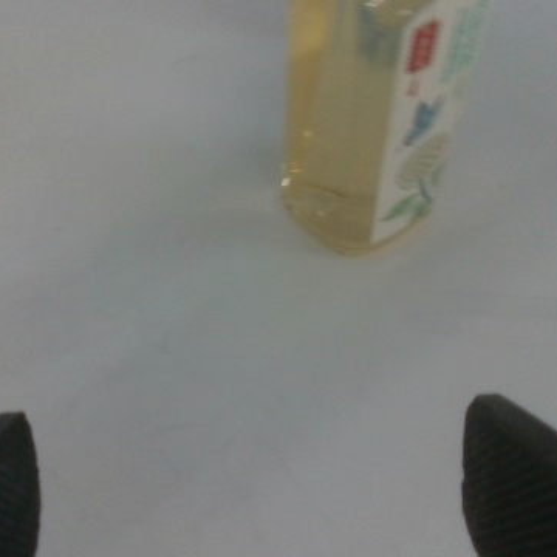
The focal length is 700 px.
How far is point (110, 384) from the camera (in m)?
0.279
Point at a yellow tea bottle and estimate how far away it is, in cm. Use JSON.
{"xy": [382, 53], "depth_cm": 23.9}
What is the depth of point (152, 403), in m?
0.273
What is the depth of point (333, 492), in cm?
24.8
